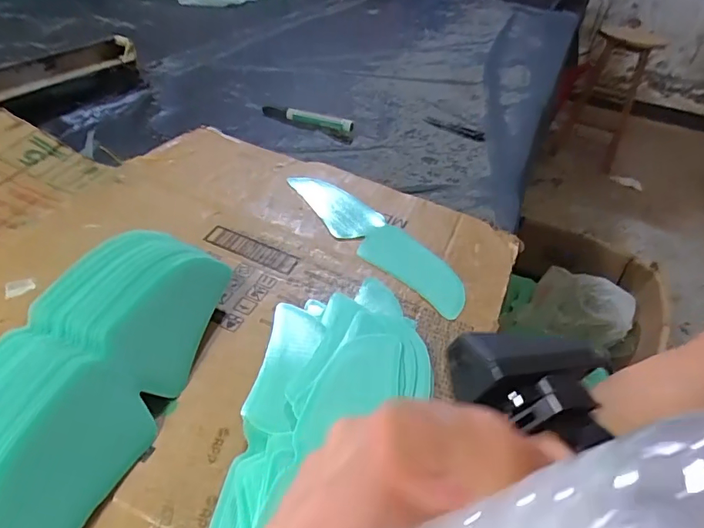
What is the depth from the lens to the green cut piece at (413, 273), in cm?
44.7
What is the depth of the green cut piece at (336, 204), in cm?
51.0
